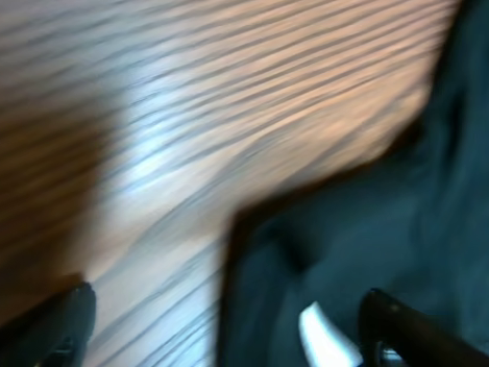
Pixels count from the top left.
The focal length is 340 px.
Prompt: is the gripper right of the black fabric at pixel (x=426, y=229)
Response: Nope

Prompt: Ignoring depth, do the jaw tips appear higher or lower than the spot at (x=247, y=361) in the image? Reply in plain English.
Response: The jaw tips are higher in the image.

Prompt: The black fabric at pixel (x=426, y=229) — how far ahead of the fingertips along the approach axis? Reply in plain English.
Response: Measured along the approach axis, the fingertips are short of the black fabric at pixel (x=426, y=229) by 0.063 m.

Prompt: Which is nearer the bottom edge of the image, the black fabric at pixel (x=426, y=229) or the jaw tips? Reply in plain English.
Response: The jaw tips are closer to the bottom edge than the black fabric at pixel (x=426, y=229).

